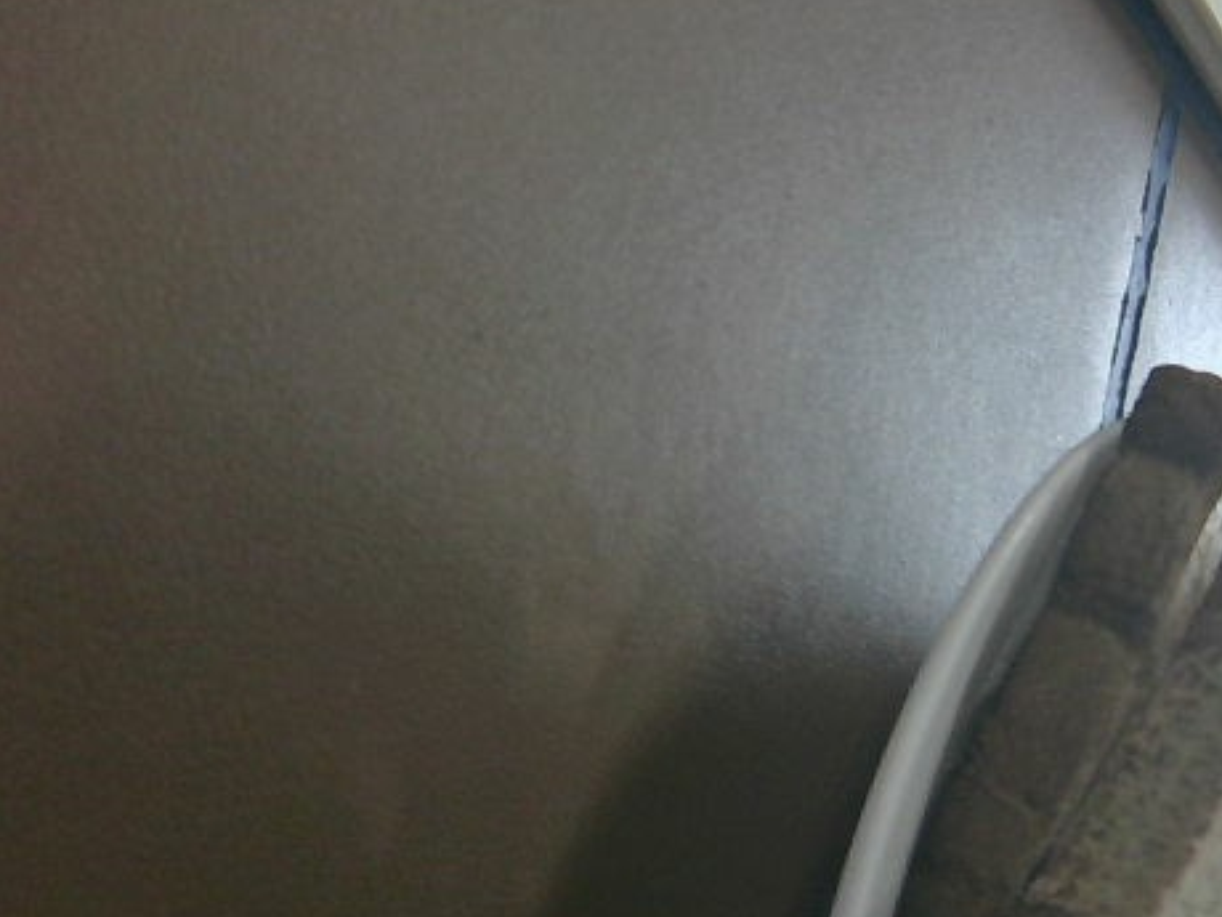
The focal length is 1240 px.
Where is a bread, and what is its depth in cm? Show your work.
Pixel: (1146, 546)
Edge pixels: (1026, 642), (1141, 698)
Span in the image = √((1141 - 1026)² + (698 - 642)²) = 128 px
Physical span ≈ 1.7 cm
Distance from the camera = focal length · physical span / span in the image = 1240 · 1.7 / 128 = 16.5 cm
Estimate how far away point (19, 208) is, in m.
0.103
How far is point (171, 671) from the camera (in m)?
0.112
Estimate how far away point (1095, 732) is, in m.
0.161
